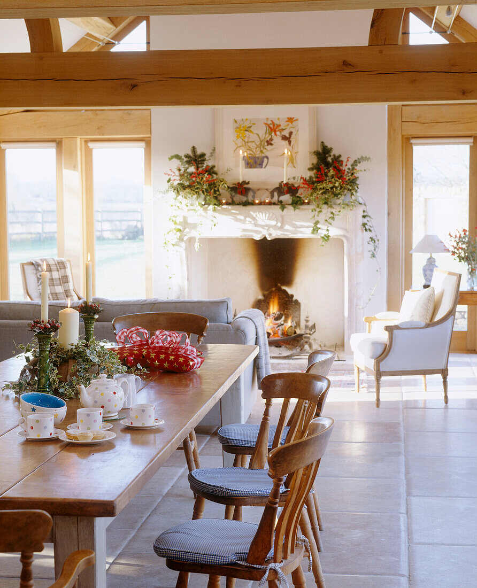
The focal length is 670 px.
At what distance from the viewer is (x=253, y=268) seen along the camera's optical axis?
7609mm

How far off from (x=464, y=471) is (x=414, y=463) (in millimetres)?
281

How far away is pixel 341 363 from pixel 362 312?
23.0 inches

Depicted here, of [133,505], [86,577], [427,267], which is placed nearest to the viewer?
[86,577]

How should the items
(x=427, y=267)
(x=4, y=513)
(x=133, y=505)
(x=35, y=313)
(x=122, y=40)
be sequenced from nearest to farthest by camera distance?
(x=4, y=513), (x=133, y=505), (x=35, y=313), (x=427, y=267), (x=122, y=40)

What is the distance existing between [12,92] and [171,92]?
1130 mm

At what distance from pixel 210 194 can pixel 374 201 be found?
1705 mm

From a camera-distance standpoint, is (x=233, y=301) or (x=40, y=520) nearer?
(x=40, y=520)

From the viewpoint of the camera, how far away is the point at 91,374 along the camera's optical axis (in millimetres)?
2355

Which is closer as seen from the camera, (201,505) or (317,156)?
(201,505)

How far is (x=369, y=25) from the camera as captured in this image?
6.94 m

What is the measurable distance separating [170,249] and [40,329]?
493 cm

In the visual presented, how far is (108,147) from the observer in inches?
301

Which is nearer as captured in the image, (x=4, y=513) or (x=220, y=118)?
(x=4, y=513)

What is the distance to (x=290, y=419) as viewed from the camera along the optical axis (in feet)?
8.91

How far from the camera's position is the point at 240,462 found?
2.73 meters

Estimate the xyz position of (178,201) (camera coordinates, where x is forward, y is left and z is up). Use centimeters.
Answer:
(702, 62, 97)

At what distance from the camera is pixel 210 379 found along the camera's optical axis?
262 centimetres

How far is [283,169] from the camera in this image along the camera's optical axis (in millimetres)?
7043

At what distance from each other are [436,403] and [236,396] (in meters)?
1.96

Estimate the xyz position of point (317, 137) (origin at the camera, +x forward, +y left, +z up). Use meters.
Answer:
(7.06, -0.83, 1.65)

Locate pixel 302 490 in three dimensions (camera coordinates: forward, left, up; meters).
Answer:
(1.72, -0.16, -0.50)

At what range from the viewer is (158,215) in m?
7.27
